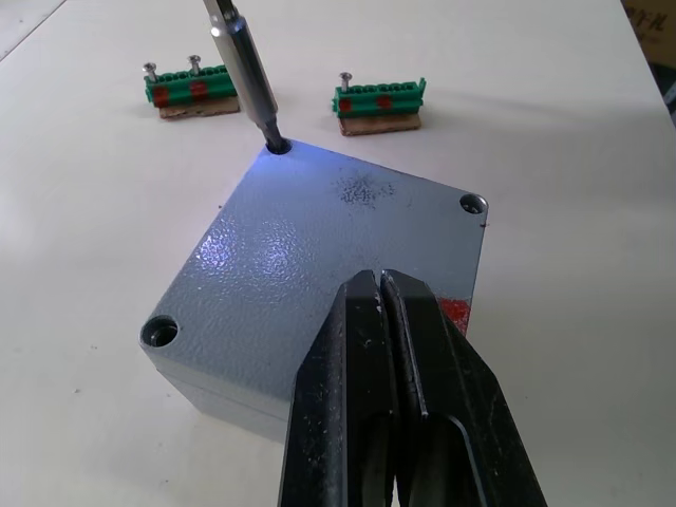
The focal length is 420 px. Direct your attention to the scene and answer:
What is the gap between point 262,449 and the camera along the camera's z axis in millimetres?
135

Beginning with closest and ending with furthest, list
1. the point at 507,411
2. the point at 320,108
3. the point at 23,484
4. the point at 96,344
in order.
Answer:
the point at 507,411 → the point at 23,484 → the point at 96,344 → the point at 320,108

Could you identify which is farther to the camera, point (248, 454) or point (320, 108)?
point (320, 108)

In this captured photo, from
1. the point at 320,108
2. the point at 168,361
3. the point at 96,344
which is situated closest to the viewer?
the point at 168,361

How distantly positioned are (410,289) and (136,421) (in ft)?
0.355

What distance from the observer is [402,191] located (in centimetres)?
12.6

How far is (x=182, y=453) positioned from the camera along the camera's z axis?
13.3cm

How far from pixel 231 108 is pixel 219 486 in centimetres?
17.9

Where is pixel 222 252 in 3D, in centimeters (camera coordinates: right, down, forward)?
(-3.1, 0.0, 10.9)

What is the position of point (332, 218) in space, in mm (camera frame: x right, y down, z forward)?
(-2, -10, 119)

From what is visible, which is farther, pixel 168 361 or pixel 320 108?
pixel 320 108

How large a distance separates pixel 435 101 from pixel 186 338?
200 mm

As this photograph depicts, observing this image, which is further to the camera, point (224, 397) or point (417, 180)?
point (417, 180)

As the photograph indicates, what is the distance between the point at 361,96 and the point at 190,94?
0.089 meters

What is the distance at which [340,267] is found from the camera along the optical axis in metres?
0.110

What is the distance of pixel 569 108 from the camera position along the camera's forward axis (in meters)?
0.245

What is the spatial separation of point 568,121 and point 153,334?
0.799ft

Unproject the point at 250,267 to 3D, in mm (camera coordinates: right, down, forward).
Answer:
(-23, 4, 107)

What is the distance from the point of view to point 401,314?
77mm

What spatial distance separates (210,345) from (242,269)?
2.1cm

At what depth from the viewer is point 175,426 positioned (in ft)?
0.451

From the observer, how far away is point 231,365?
9.3 cm

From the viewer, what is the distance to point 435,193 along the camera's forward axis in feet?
0.413
